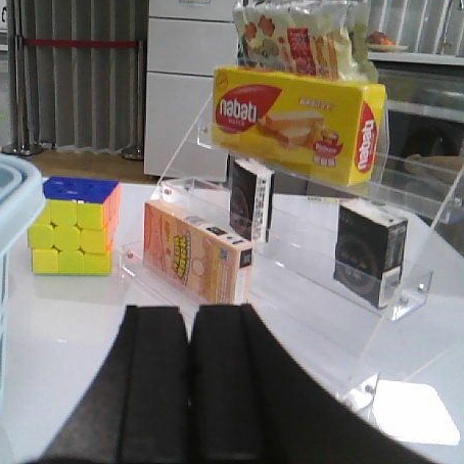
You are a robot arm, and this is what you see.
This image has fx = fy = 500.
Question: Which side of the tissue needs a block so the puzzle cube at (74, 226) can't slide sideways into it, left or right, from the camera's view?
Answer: Left

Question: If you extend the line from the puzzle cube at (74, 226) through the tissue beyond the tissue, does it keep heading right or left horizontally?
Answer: Right

